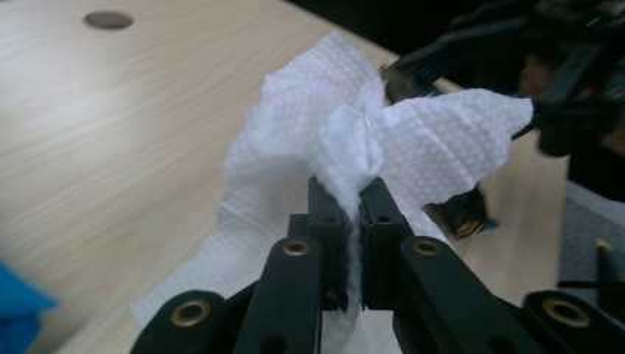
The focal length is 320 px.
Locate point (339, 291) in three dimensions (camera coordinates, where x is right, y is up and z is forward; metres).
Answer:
(0.007, -0.029, 0.080)

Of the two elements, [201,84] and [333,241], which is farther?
[201,84]

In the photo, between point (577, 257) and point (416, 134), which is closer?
point (416, 134)

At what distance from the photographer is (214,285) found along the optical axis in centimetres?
17.1

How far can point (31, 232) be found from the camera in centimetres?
19.1

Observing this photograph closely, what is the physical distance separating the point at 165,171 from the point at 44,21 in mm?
255

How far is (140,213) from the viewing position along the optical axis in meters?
0.214

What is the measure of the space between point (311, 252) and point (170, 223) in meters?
0.175

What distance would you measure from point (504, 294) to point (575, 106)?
0.147 meters

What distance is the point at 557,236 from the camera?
0.283m

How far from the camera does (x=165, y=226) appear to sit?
0.211 m

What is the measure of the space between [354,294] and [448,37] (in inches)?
7.48

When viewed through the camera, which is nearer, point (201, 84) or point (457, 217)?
point (457, 217)

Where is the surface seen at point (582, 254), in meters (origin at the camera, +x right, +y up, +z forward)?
(1.039, -0.297, 1.220)

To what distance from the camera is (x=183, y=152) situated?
25.7 centimetres

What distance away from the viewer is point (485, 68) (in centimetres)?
21.6

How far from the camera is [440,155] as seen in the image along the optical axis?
0.110 meters
